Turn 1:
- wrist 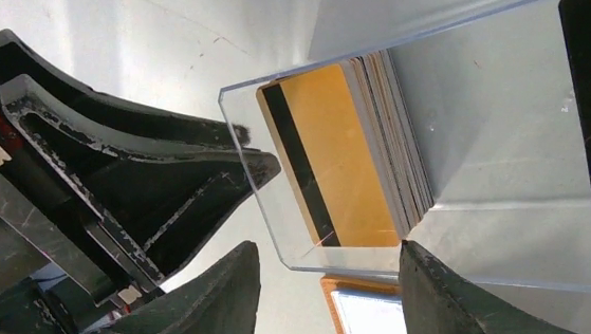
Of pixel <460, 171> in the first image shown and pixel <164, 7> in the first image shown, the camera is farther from pixel <164, 7> in the first image shown.
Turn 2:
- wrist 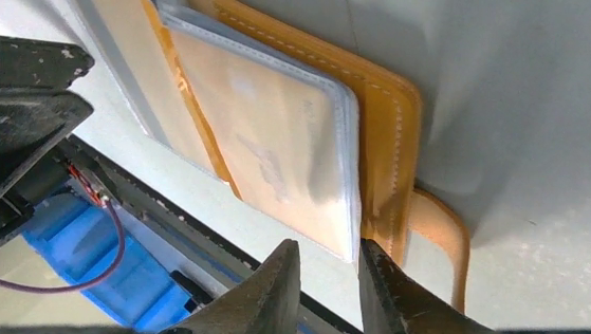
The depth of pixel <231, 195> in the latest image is 24 centimetres.
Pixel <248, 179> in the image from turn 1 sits 23 centimetres from the camera.
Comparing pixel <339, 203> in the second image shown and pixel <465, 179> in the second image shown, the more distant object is pixel <339, 203> in the second image shown.
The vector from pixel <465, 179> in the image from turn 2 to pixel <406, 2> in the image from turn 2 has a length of 4 centimetres.
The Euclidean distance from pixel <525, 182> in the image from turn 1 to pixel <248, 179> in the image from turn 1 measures 13 centimetres.
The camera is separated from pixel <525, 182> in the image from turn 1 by 20 centimetres.
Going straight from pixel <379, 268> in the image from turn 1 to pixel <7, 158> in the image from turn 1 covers 20 centimetres.
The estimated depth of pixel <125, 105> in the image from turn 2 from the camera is 26 centimetres.
